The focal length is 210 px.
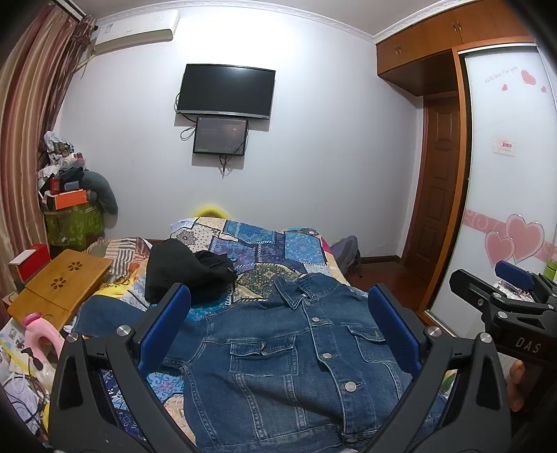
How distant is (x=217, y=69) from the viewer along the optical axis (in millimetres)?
1258

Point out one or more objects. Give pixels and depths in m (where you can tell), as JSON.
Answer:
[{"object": "patchwork bedspread", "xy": [264, 244], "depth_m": 0.947}, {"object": "wooden lap desk", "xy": [59, 285]}, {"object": "black garment", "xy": [184, 268], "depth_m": 0.551}, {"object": "blue denim jacket", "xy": [296, 362], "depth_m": 0.311}]

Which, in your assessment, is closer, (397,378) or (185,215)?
(397,378)

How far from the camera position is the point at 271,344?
0.362 metres

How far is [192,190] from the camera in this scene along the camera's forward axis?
5.100ft

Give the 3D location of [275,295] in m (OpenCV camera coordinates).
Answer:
(-0.010, 0.182, 0.527)

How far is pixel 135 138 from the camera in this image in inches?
51.43

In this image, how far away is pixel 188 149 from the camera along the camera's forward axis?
145.7cm

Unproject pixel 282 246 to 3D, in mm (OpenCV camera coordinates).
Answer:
(17, 100, 970)

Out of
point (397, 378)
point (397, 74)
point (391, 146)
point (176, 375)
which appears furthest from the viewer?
point (391, 146)

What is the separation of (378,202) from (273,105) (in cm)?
137.6

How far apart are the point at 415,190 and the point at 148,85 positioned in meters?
2.764

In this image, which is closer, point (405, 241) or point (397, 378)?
point (397, 378)

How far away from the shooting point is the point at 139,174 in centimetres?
140.0

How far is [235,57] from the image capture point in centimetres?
129.8

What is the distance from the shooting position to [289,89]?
149.1 centimetres

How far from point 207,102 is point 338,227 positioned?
157.0 centimetres

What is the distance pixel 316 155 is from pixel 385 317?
1.761 m
